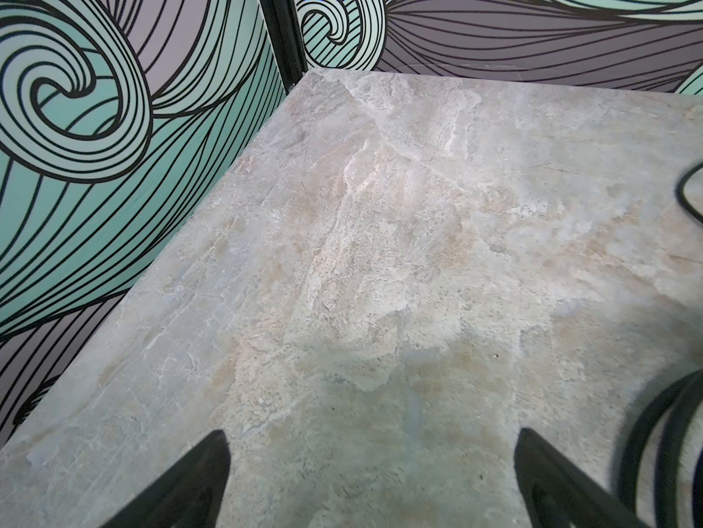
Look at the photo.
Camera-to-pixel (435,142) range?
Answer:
0.285 meters
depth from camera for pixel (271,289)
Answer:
0.214 meters
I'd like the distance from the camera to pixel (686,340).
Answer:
0.156 meters
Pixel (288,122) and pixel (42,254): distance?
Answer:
0.232 meters
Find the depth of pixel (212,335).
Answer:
0.200 meters
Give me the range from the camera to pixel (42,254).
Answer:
0.226 meters
